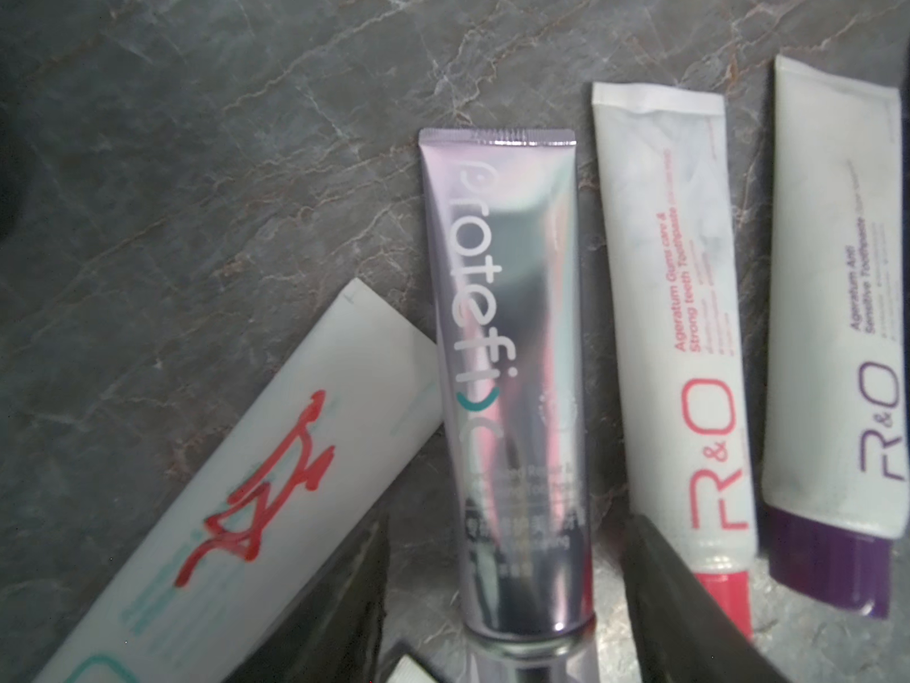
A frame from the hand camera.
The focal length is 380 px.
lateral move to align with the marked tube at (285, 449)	Left by 5.9 cm.
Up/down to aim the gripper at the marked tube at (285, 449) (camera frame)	Up.
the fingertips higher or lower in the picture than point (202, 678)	Higher.
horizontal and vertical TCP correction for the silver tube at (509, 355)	Right by 0.2 cm, up by 3.7 cm.
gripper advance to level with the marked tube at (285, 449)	1.7 cm.
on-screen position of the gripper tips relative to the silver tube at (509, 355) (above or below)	Below.
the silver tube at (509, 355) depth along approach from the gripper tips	2.7 cm.
